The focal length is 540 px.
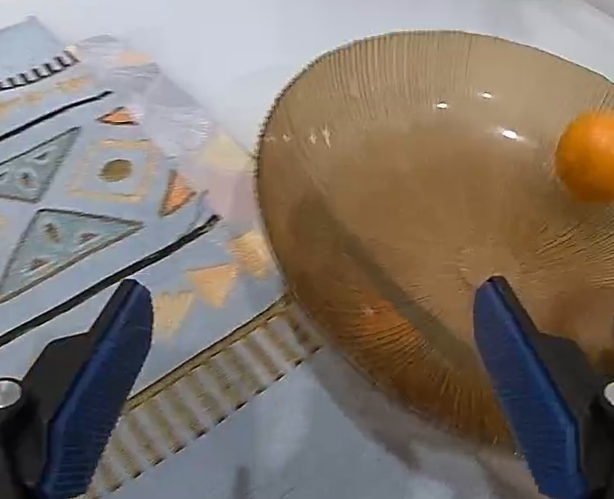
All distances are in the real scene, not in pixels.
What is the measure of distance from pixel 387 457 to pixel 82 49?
35.7 cm

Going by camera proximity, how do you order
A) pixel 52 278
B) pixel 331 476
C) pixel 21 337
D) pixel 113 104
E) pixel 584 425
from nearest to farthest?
pixel 584 425, pixel 331 476, pixel 21 337, pixel 52 278, pixel 113 104

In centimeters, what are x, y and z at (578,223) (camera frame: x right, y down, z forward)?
(16.7, -1.1, 30.6)

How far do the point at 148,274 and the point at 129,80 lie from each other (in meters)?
0.158

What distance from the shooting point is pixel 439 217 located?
1.001ft

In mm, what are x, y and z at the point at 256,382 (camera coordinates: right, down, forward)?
(-21, 57, 226)

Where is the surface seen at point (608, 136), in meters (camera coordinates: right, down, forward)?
(0.170, -0.057, 0.268)

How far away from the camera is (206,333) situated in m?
0.239

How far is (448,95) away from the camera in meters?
0.326

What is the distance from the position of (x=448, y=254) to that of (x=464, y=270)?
13 millimetres

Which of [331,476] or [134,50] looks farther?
[134,50]

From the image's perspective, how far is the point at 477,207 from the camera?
311 millimetres

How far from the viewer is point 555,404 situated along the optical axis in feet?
0.263

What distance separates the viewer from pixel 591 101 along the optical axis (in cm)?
31.2

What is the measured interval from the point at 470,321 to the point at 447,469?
8.3 cm

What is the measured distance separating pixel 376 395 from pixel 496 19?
0.432 meters

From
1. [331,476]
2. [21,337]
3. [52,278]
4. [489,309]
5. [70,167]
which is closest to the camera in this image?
[489,309]

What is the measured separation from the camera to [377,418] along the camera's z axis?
219 mm

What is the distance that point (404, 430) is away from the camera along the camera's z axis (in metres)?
0.216

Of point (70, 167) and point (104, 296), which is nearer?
point (104, 296)

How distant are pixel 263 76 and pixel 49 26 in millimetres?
205

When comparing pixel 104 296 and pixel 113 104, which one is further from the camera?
pixel 113 104

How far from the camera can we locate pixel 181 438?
0.681ft
